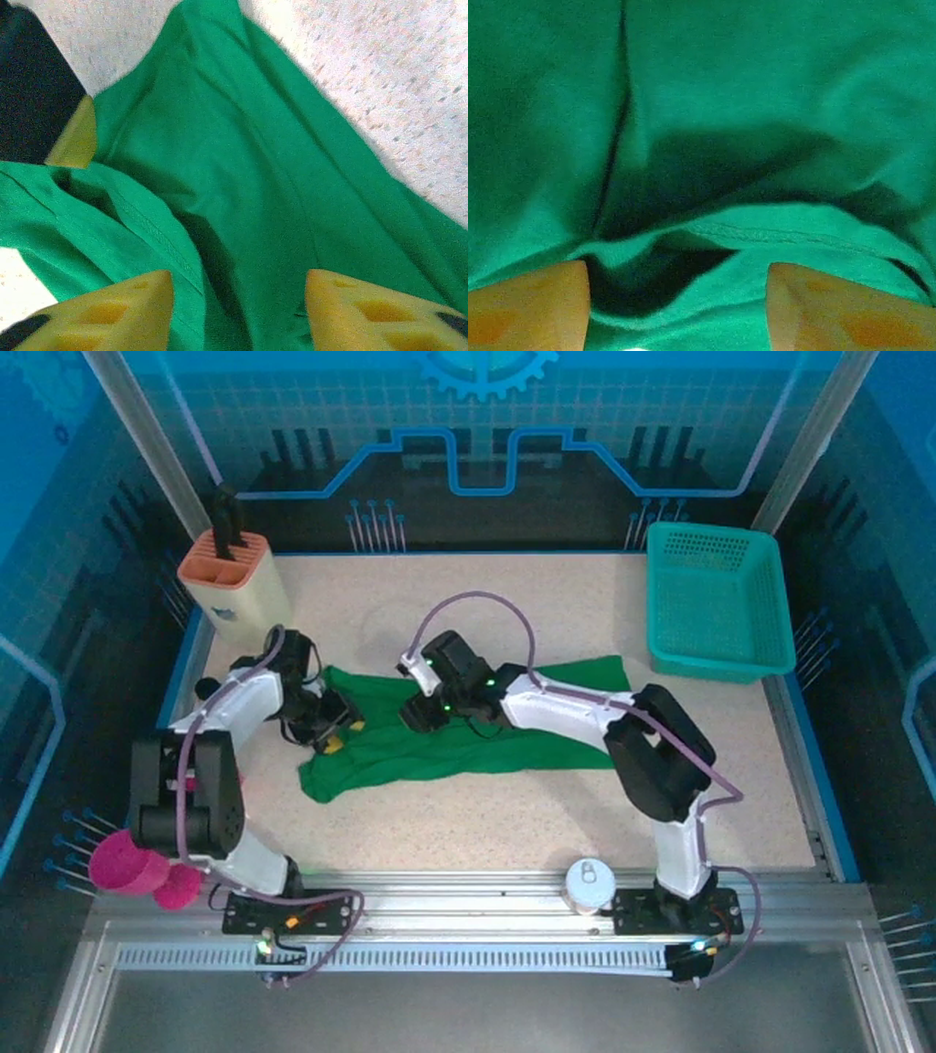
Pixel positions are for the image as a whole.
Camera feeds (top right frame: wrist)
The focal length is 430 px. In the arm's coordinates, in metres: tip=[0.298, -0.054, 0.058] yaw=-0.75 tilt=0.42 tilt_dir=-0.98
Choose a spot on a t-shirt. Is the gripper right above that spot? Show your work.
T-shirt: at (758, 29)
Going straight down, the gripper lands at: (633, 201)
Offset right in the picture ≈ 0.036 m
Offset up in the picture ≈ 0.042 m
Picture right, in the arm's axes = (cos(yaw), sin(yaw)) = (cos(-0.75), sin(-0.75)) = (0.732, -0.682)
Picture up, in the arm's axes = (-sin(yaw), cos(yaw)) = (0.682, 0.732)
Move = offset right · picture right + offset up · picture up = 0.036 · (0.732, -0.682) + 0.042 · (0.682, 0.732) = (0.055, 0.006) m
Target = tip + move = (0.298, -0.054) + (0.055, 0.006) = (0.353, -0.048) m
Length of the move = √(0.055² + 0.006²) = 0.055 m
Lined up (within 0.02 m)? 0.055 ≥ 0.02, so no
